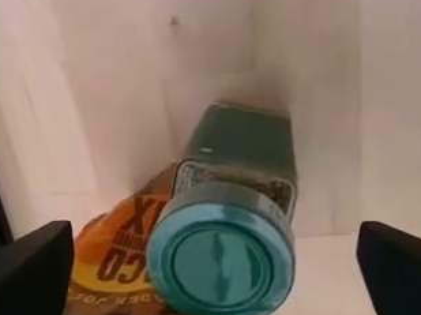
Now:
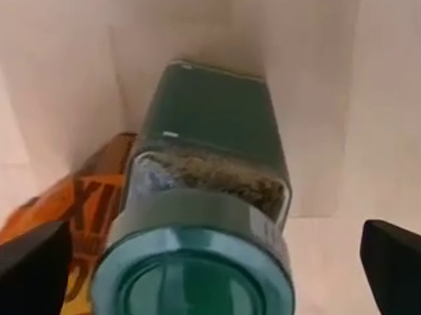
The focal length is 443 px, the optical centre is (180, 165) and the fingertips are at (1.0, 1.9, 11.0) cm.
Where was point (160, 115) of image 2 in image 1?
[199, 138]
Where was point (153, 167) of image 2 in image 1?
[191, 172]
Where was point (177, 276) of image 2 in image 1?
[208, 240]
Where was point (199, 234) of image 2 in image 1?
[223, 209]
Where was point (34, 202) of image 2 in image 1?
[102, 217]
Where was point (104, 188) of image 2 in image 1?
[158, 204]
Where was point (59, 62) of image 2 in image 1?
[124, 107]
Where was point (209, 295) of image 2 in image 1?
[232, 256]
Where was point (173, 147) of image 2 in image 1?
[207, 158]
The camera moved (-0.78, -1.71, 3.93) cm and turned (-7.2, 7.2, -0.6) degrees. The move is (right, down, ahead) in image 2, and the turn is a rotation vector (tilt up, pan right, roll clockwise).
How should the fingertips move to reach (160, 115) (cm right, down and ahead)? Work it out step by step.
Same point in image 1: (199, 138)
Lens distortion: small
With the camera's turn undone = (199, 138) rotated by (7.2, -7.2, 0.6) degrees = (144, 81)
Shift in y = 81 - 115 = -34 px
Pixels from centre = 81 - 165 = -84 px
Depth = (focal length * move down - pixels from centre * move ahead) / shift = (443 * (-1.71) - (-84) * 3.93) / (-34) = (-757.53 - (-330.12)) / (-34) = -427.41 / (-34) = 12.6 cm
Right of the camera = (x - centre x) * depth / focal length = (160 - 180) * 12.6 / 443 = -0.6 cm
Down from the camera = (y - centre y) * depth / focal length = (115 - 165) * 12.6 / 443 = -1.4 cm
Offset = (right, down, depth) - fingertips = (-0.6, -1.4, 12.6) - (1.0, 1.9, 11.0) = (-1.6, -3.3, 1.6) cm
Between the fingers? no
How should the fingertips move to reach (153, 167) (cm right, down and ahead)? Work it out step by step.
Same point in image 1: (191, 172)
Lens distortion: small
With the camera's turn undone = (191, 172) rotated by (7.2, -7.2, 0.6) degrees = (135, 116)
Shift in y = 116 - 167 = -51 px
Pixels from centre = 116 - 165 = -49 px
Depth = (focal length * move down - pixels from centre * move ahead) / shift = (443 * (-1.71) - (-49) * 3.93) / (-51) = (-757.53 - (-192.57)) / (-51) = -564.96 / (-51) = 11.1 cm
Right of the camera = (x - centre x) * depth / focal length = (153 - 180) * 11.1 / 443 = -0.7 cm
Down from the camera = (y - centre y) * depth / focal length = (167 - 165) * 11.1 / 443 = 0.1 cm
Offset = (right, down, depth) - fingertips = (-0.7, 0.1, 11.1) - (1.0, 1.9, 11.0) = (-1.7, -1.8, 0.1) cm
Between the fingers? maybe
